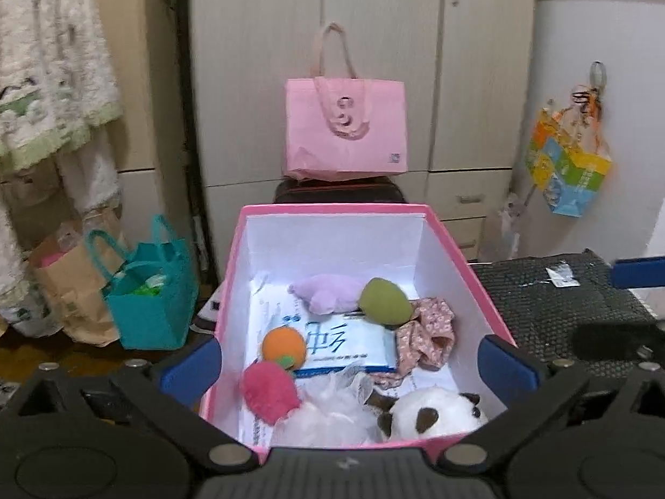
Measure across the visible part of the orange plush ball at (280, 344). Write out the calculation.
Physical size ≈ 3.8 cm
Edges: (264, 338), (305, 355)
Apparent size = √((305 - 264)² + (355 - 338)²) = 44 px
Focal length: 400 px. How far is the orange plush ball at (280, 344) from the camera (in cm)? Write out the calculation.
Distance = focal length · physical size / apparent size = 400 · 3.8 / 44 = 34.5 cm
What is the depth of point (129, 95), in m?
1.030
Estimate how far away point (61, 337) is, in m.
1.166
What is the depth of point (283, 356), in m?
0.322
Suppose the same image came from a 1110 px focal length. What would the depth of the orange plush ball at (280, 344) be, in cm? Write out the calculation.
Distance = focal length · physical size / apparent size = 1110 · 3.8 / 44 = 95.9 cm
